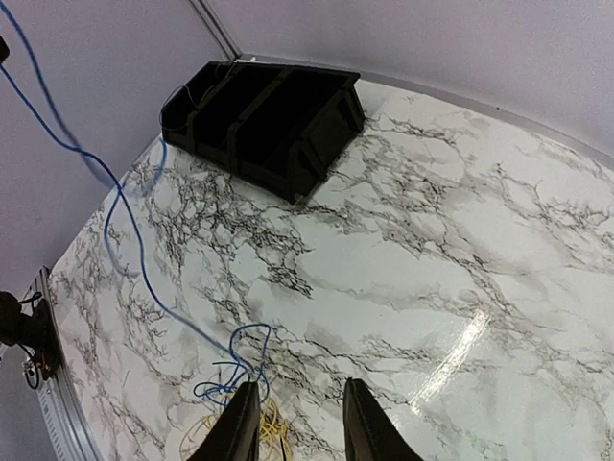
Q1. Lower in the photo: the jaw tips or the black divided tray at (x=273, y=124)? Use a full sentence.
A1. The jaw tips are lower in the photo.

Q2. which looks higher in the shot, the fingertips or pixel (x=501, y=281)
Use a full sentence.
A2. Pixel (x=501, y=281) is higher in the shot.

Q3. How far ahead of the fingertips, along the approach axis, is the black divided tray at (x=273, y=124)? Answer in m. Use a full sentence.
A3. The forward offset of the black divided tray from the gripper's fingertips along the approach axis is 0.420 meters.

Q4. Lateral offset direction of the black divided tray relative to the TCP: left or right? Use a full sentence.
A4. From the hand's current position, the black divided tray is to the left.

